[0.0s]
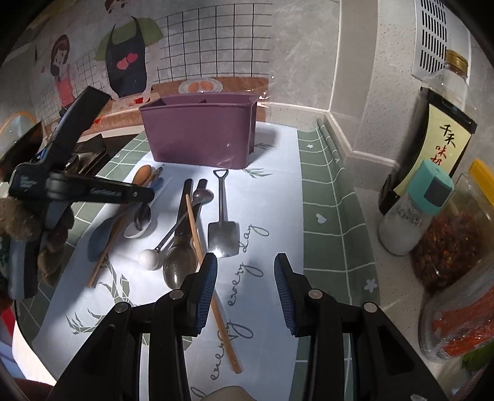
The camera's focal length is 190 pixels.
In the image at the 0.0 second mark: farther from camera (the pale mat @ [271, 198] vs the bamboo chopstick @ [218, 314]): pale mat
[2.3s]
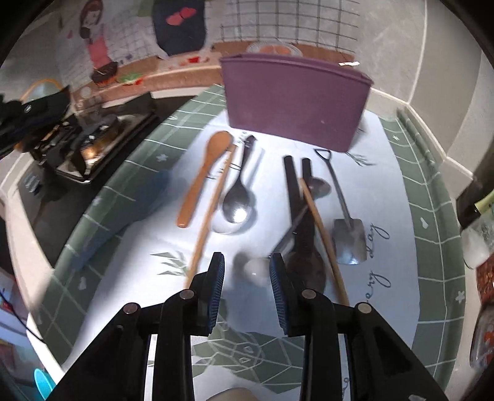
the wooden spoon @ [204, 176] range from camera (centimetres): 21
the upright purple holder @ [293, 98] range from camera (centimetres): 19
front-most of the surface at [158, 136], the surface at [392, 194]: surface at [392, 194]
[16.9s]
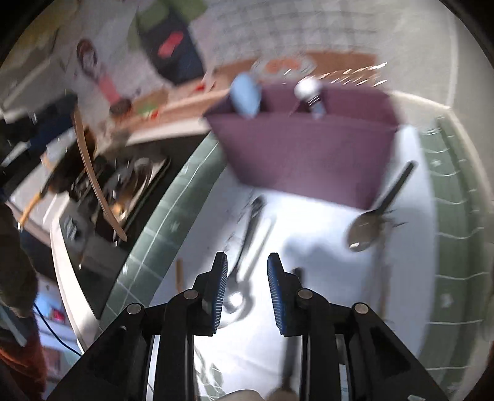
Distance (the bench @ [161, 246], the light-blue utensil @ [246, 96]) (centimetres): 22
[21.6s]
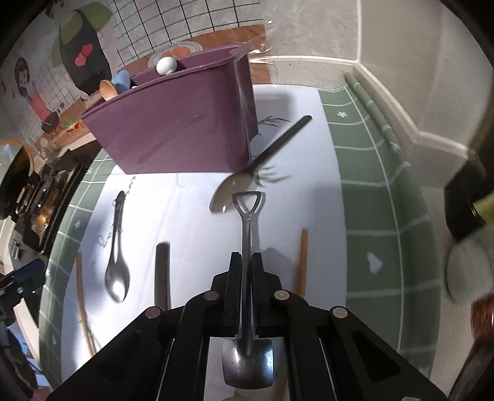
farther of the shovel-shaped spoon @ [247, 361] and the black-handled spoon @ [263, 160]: black-handled spoon
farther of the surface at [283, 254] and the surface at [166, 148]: surface at [166, 148]
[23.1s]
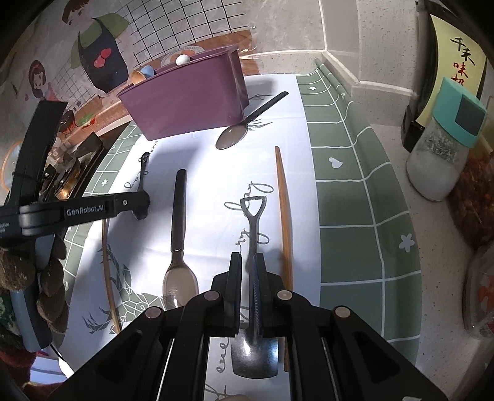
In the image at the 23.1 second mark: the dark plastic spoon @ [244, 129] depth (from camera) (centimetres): 23
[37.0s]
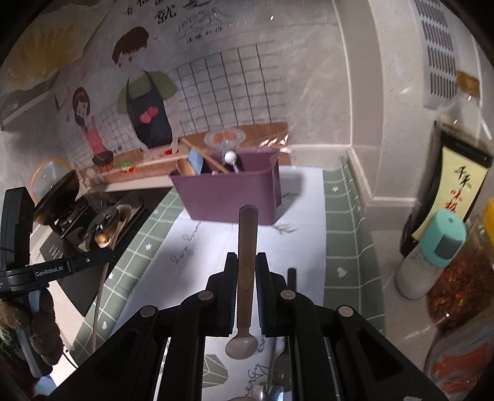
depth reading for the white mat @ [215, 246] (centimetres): 32
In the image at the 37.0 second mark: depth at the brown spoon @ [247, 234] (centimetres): 13
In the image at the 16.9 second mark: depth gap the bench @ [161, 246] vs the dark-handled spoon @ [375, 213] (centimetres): 7
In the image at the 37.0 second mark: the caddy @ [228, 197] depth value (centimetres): 31
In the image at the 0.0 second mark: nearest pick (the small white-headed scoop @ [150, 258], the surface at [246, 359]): surface at [246, 359]
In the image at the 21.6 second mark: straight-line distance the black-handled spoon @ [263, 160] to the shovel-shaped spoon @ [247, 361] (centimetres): 17
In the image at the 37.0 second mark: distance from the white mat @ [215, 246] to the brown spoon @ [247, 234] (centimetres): 20
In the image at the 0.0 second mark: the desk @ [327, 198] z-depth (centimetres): 25
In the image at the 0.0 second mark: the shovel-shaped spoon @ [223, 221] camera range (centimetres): 22
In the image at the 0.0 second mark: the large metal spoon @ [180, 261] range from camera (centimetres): 18
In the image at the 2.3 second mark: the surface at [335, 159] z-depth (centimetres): 21
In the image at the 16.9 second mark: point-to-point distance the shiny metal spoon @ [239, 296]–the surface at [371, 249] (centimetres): 14
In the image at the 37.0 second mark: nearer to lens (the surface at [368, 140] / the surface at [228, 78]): surface at [368, 140]
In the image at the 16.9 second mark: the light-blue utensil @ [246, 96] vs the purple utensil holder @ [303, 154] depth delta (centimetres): 3
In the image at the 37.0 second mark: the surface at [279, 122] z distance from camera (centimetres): 40
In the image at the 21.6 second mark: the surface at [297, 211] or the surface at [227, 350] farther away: surface at [297, 211]
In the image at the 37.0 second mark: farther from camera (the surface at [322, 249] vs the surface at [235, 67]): surface at [235, 67]
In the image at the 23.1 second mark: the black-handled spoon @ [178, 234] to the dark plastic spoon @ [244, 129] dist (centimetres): 16
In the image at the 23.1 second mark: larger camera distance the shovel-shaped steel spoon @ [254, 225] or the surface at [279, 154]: surface at [279, 154]
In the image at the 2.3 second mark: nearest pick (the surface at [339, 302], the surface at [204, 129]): surface at [339, 302]
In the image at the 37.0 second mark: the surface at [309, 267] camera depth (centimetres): 25
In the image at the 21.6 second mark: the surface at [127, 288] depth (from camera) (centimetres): 14
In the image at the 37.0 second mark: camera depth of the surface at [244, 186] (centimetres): 28
